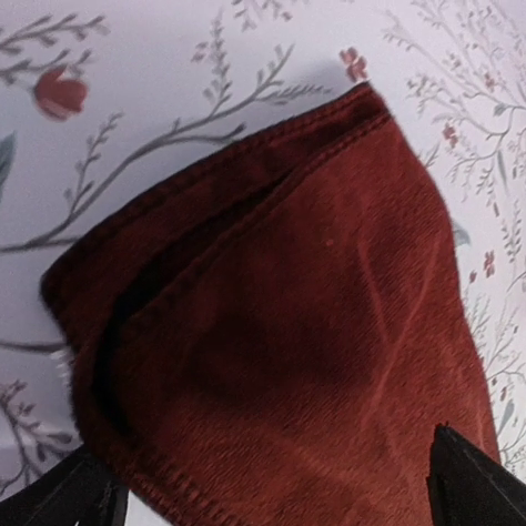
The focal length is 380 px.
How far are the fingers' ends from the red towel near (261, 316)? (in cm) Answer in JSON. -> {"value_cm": 4.1}
